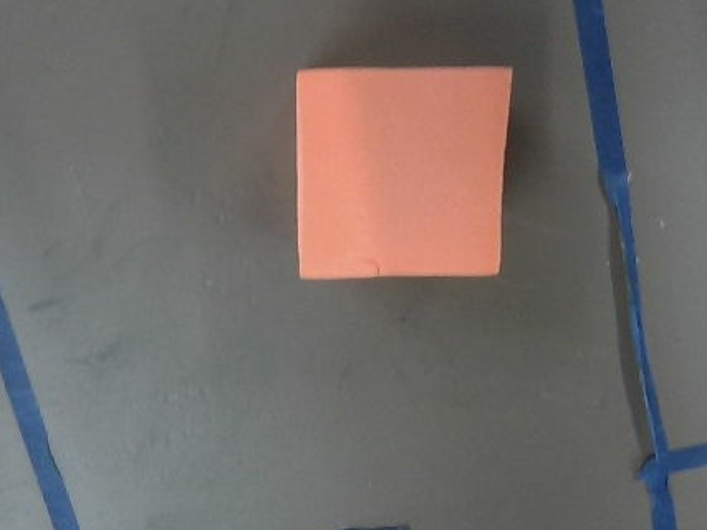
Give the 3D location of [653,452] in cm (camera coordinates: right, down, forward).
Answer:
(12.1, 7.6, 31.3)

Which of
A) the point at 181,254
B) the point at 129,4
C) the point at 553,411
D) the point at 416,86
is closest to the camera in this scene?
the point at 416,86

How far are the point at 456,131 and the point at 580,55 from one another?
3.28 inches

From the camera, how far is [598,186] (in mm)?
289

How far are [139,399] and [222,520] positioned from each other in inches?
2.41

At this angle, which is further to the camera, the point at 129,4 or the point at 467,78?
the point at 129,4

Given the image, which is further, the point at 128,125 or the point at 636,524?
the point at 636,524

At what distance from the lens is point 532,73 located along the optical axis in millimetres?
279

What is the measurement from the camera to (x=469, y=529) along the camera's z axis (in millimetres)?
316

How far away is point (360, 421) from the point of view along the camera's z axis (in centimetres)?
30.4

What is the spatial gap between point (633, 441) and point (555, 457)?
32 mm

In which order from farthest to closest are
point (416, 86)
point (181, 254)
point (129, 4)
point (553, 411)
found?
point (553, 411)
point (181, 254)
point (129, 4)
point (416, 86)

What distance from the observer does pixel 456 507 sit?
0.314 metres

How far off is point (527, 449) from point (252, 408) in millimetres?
111

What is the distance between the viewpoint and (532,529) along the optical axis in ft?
1.042

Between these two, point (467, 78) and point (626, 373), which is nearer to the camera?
point (467, 78)

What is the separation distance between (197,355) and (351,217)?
102 mm

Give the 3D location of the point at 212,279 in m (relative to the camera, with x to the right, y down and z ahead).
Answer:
(-0.053, 0.005, 0.289)

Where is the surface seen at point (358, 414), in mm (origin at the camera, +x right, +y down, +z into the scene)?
(2, 59, 303)

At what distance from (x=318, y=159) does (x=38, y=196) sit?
0.390 feet

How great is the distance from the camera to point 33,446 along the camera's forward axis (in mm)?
298

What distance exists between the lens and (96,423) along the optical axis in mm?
297

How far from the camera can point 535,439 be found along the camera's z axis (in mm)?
309
